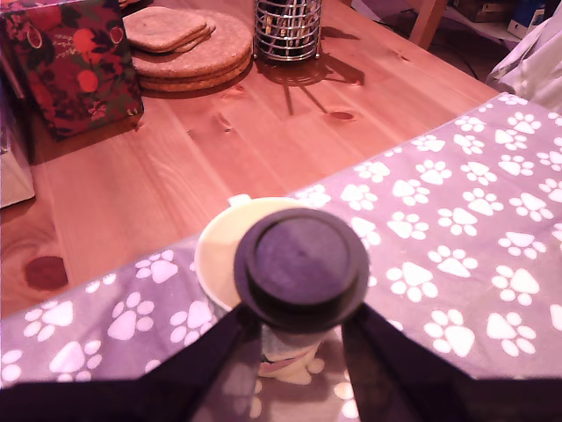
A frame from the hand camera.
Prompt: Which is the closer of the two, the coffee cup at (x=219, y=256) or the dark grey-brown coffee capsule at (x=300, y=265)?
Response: dark grey-brown coffee capsule

